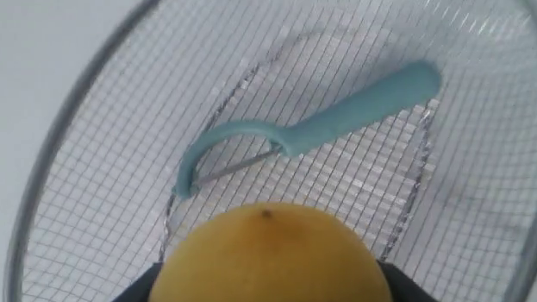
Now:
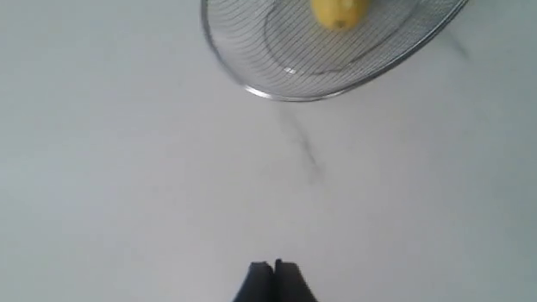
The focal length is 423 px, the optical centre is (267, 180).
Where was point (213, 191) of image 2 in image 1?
out of view
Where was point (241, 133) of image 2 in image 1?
out of view
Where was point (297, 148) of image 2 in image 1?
out of view
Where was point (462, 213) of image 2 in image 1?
out of view
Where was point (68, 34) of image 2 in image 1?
out of view
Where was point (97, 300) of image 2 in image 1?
out of view
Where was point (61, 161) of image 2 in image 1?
out of view
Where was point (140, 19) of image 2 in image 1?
out of view
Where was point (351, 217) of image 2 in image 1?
out of view
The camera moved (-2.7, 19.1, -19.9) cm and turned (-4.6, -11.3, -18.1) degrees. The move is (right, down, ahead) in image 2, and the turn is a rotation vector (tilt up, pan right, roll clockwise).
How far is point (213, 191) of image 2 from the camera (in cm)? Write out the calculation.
Same point in image 1: out of view, so can't triangulate
Depth ≈ 44.4 cm
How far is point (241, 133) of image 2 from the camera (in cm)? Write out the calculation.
Same point in image 1: out of view, so can't triangulate
Depth ≈ 45.1 cm
